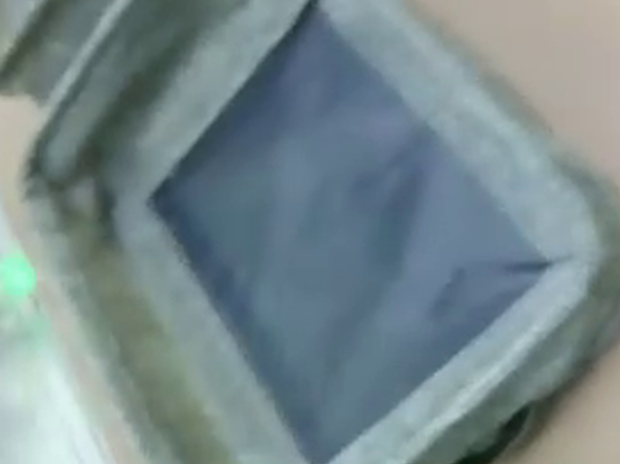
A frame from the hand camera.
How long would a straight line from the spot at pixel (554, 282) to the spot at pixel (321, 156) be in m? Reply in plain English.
Estimated: 0.145 m.

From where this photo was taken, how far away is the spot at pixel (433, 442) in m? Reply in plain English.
Estimated at 0.299 m.

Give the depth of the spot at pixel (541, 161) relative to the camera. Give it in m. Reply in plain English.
I'd say 0.289 m.

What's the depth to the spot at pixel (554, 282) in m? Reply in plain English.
The depth is 0.350 m.

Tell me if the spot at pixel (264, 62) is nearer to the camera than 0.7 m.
yes

